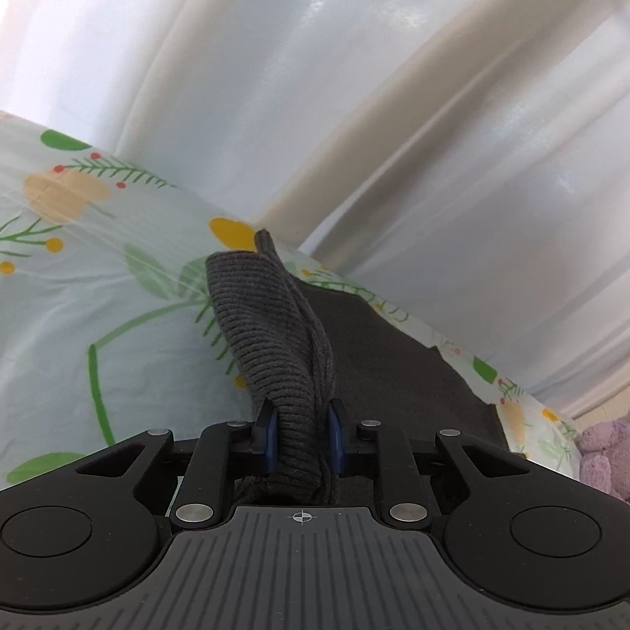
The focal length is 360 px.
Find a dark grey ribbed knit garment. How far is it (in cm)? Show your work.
Location: (274, 333)
Edges: (242, 373), (332, 362)
Span in pixels = √((332 − 242)² + (373 − 362)²) = 91 px
Real span ≈ 4.1 cm
Depth = focal length × real span ÷ span in pixels = 360 × 4.1 ÷ 91 = 16.2 cm
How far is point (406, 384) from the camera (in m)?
0.313
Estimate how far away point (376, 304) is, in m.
0.416
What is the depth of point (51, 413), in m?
0.155
